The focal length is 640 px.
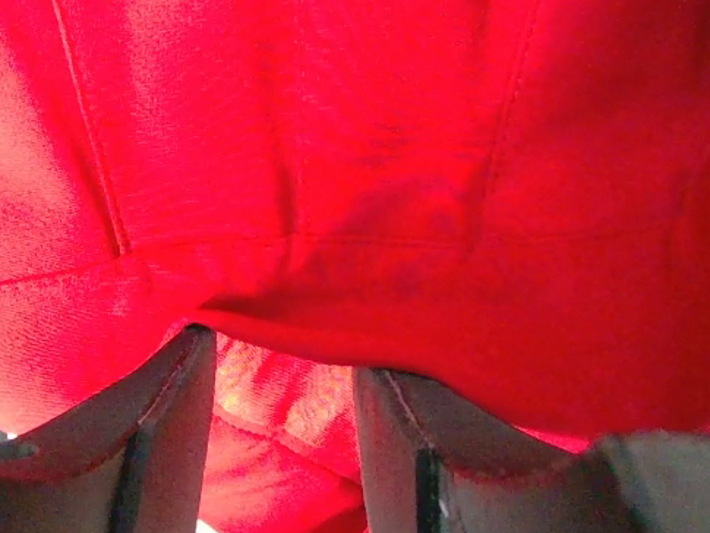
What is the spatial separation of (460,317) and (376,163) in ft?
0.124

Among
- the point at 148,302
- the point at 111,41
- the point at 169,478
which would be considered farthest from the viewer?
the point at 148,302

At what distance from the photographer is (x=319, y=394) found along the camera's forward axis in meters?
0.157

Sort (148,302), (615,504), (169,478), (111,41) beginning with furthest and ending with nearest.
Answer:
(148,302) → (111,41) → (169,478) → (615,504)

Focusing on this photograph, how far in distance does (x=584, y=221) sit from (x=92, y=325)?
0.110m

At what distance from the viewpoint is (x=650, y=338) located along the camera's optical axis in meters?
0.141

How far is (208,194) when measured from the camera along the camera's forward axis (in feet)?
0.432

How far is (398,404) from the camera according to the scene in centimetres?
9.4

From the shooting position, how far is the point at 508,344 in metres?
0.138

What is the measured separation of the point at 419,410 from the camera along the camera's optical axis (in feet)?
0.300

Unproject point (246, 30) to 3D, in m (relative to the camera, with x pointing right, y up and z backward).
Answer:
(-0.021, 0.045, -0.119)

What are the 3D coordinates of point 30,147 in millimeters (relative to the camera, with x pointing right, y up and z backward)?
(-64, 24, -119)

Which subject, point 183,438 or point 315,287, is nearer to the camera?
point 183,438

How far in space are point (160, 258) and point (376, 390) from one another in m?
0.059

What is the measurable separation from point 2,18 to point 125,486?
0.296 feet

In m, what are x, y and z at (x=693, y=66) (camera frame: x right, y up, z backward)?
(0.067, 0.040, -0.132)

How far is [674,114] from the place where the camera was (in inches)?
5.34

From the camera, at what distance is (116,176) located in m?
0.127

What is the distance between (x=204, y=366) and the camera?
0.125 meters

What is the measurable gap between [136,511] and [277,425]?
90mm

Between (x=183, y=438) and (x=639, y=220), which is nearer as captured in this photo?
(x=183, y=438)

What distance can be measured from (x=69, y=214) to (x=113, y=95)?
0.026m

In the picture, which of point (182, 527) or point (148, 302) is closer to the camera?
point (182, 527)
